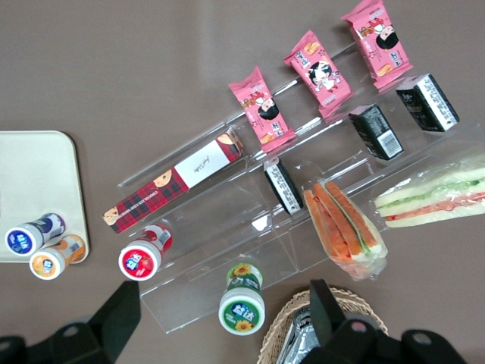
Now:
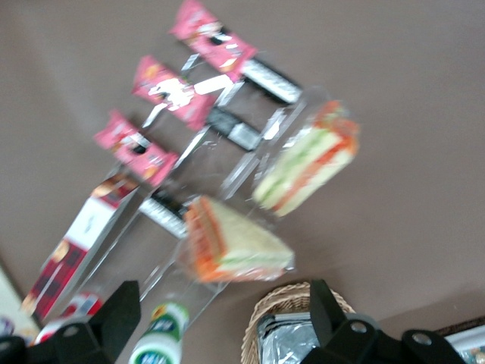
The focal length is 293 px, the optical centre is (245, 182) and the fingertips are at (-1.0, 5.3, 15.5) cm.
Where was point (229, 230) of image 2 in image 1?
[368, 224]
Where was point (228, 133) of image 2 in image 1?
[378, 135]
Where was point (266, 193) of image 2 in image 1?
[392, 202]
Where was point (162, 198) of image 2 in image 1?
[285, 169]
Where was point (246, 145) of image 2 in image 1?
[386, 152]
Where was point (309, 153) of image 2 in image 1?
[478, 184]
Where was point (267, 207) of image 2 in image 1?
[383, 214]
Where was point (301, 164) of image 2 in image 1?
[458, 191]
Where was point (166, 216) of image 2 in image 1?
[283, 186]
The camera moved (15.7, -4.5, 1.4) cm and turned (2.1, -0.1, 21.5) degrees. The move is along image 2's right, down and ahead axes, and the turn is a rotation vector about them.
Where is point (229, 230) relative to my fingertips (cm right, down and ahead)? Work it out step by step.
Same point in image 1: (368, 224)
Lens distortion: small
With the camera's turn undone = (368, 224) rotated by (-2.1, 0.1, -21.5) degrees = (378, 186)
Shift in x = 378 - 229 = 149 px
Pixels from centre = 378 - 245 = 133 px
Depth = (focal length × move right - pixels from centre × move ahead) / shift = (293 × 15.7 - 133 × 1.4) / 149 = (4600.1 - 186.2) / 149 = 4413.9 / 149 = 29.6 cm
Right of the camera = (x - centre x) × depth / focal length = (229 - 245) × 29.6 / 293 = -1.6 cm
Down from the camera = (y - centre y) × depth / focal length = (230 - 182) × 29.6 / 293 = 4.8 cm
From the fingertips = (right, down, depth) - fingertips = (-1.6, 4.8, 29.6) - (-1.0, 5.3, 15.5) = (-0.6, -0.5, 14.1) cm
Between the fingers? no
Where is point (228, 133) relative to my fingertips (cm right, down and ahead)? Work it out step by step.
Same point in image 1: (378, 135)
Lens distortion: small
With the camera's turn undone = (378, 135) rotated by (-2.1, 0.1, -21.5) degrees = (353, 101)
Shift in x = 353 - 228 = 125 px
Pixels from centre = 353 - 245 = 108 px
Depth = (focal length × move right - pixels from centre × move ahead) / shift = (293 × 15.7 - 108 × 1.4) / 125 = (4600.1 - 151.2) / 125 = 4448.9 / 125 = 35.6 cm
Right of the camera = (x - centre x) × depth / focal length = (228 - 245) × 35.6 / 293 = -2.1 cm
Down from the camera = (y - centre y) × depth / focal length = (133 - 182) × 35.6 / 293 = -6.0 cm
From the fingertips = (right, down, depth) - fingertips = (-2.1, -6.0, 35.6) - (-1.0, 5.3, 15.5) = (-1.1, -11.3, 20.1) cm
Between the fingers? no
